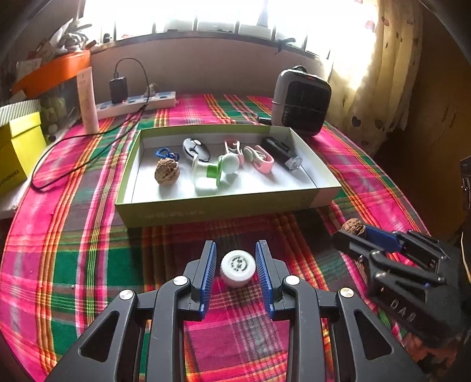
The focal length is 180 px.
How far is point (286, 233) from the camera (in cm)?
18.1
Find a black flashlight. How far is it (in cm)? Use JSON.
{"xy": [281, 153], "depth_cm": 25.0}
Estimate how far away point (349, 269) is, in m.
0.16
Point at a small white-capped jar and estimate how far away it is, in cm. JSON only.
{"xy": [238, 268], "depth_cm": 12.8}
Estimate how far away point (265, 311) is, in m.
0.12
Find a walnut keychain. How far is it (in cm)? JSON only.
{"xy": [167, 172], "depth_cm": 18.4}
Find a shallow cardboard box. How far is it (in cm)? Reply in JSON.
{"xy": [224, 206], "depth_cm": 16.4}
